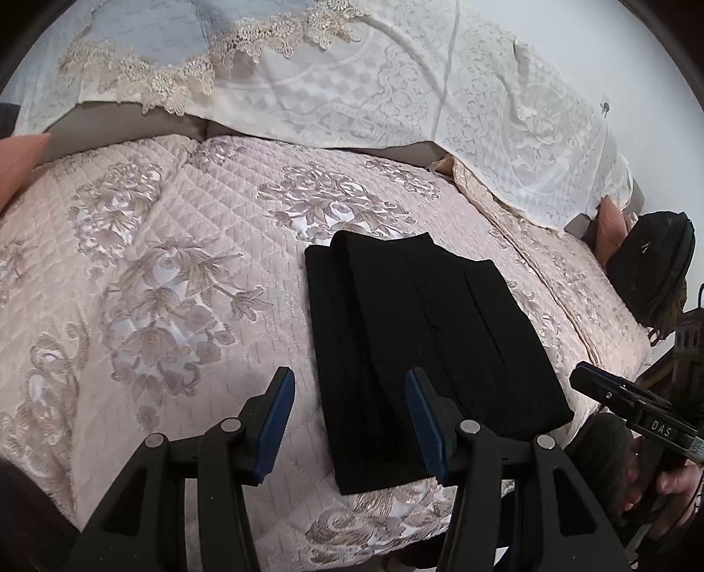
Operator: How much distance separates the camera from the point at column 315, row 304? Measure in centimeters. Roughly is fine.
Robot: 20 cm
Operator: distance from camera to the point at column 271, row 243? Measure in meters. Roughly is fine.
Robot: 0.24 m
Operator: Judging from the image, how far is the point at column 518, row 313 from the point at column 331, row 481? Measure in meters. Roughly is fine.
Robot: 0.23 m
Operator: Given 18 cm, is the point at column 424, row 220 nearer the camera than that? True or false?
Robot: False
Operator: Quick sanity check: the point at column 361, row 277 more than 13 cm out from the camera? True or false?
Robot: True
